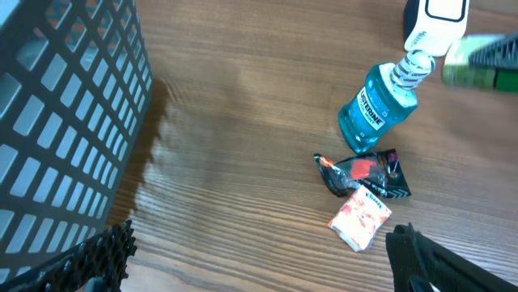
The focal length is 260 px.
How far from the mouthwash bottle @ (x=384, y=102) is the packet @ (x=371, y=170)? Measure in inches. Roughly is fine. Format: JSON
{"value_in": 4}
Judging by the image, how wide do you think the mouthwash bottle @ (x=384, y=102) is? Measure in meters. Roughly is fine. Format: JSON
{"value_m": 0.07}
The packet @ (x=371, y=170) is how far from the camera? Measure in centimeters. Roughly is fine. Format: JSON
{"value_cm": 38}
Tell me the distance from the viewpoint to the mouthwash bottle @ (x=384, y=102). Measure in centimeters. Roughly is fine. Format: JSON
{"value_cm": 32}
